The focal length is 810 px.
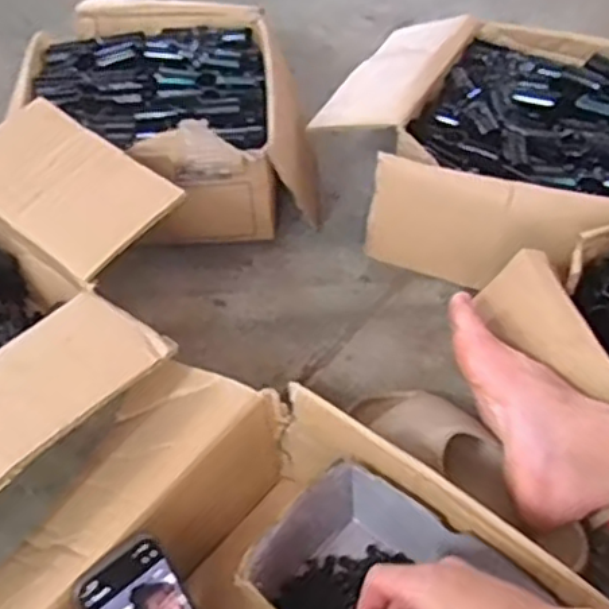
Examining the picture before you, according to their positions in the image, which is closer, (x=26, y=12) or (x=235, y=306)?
(x=235, y=306)

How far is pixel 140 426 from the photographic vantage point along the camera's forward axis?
70.4 cm

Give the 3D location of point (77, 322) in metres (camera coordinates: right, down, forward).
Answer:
(-0.202, 0.016, 0.718)

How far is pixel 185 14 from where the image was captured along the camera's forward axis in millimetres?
1163

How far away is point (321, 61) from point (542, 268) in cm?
67.5

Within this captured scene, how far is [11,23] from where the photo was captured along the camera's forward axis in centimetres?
139.4

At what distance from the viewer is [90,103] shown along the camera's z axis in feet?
3.37

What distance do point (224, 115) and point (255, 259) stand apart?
0.605ft

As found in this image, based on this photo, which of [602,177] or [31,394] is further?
[602,177]

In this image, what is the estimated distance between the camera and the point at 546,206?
863 millimetres

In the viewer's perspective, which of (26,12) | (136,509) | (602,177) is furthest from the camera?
(26,12)

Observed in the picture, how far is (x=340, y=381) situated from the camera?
0.86m

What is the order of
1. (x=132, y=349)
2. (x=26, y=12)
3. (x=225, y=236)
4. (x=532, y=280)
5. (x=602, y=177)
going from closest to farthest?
(x=132, y=349) → (x=532, y=280) → (x=602, y=177) → (x=225, y=236) → (x=26, y=12)

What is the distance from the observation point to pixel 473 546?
62.3 cm

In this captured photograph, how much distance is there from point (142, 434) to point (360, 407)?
0.705ft

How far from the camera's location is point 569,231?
0.86 m

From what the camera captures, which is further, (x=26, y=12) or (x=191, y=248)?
(x=26, y=12)

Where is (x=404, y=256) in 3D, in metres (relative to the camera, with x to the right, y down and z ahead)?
(0.119, -0.056, 0.956)

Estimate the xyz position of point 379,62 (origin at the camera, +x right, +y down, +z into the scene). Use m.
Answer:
(0.099, -0.320, 1.079)

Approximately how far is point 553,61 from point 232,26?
448 mm

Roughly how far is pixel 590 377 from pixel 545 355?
50 millimetres

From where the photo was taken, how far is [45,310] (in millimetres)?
918

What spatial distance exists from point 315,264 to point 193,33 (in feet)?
1.31
